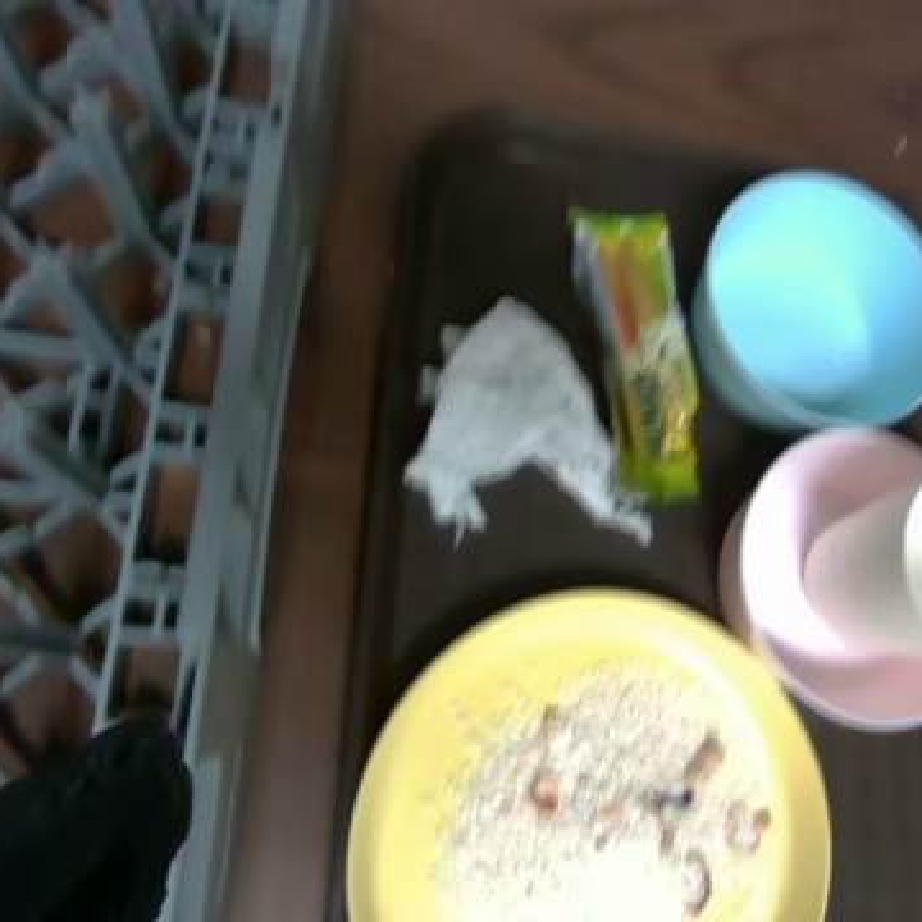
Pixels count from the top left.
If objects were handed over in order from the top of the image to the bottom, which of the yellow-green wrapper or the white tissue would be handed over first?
the yellow-green wrapper
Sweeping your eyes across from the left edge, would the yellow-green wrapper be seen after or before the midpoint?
after
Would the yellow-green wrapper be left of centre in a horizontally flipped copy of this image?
yes
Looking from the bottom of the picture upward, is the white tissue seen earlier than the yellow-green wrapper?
yes
